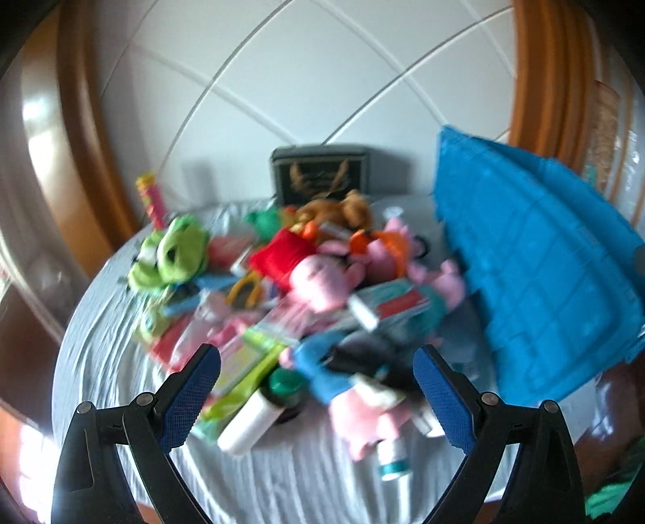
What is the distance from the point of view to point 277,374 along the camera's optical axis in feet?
1.01

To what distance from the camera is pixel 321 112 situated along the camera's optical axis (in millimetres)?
658

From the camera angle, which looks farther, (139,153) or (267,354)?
(139,153)

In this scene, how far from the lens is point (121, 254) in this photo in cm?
66.5

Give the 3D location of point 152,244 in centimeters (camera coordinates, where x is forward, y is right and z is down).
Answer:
(50.8, -40.7, -7.4)

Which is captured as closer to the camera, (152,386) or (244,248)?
(152,386)

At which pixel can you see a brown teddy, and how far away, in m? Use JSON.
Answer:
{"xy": [343, 210], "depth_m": 0.579}

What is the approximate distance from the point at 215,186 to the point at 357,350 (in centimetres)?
77.9

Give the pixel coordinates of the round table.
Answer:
(100, 355)

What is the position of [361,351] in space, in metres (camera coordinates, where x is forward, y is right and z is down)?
(0.296, 0.052, 0.095)

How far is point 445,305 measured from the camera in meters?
0.38

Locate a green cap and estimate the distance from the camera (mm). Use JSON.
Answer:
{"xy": [286, 381], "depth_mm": 302}

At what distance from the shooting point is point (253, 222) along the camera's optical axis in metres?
0.55

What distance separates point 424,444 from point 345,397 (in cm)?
15.1

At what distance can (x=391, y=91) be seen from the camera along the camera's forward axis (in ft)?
1.99

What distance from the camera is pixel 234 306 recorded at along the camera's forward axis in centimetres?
41.9

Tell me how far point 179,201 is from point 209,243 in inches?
17.14

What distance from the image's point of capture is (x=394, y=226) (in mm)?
513

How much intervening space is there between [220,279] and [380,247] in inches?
12.95

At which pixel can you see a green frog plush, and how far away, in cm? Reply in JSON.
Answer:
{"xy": [173, 251], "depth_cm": 45.0}
